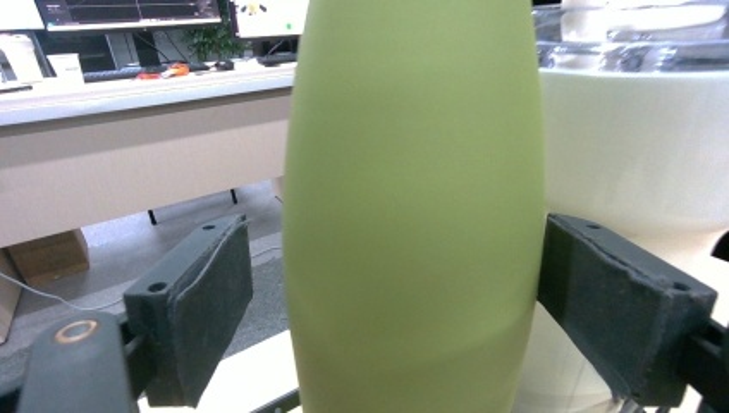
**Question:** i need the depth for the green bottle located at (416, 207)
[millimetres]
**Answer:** roughly 56 millimetres

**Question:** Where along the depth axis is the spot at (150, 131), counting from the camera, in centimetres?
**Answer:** roughly 118.9 centimetres

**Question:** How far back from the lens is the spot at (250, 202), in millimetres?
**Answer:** roughly 2062 millimetres

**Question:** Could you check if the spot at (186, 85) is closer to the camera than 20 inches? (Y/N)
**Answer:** N

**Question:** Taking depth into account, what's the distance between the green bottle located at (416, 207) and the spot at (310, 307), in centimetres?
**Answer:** roughly 2.9 centimetres

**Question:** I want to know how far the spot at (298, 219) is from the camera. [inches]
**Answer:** roughly 3.1 inches

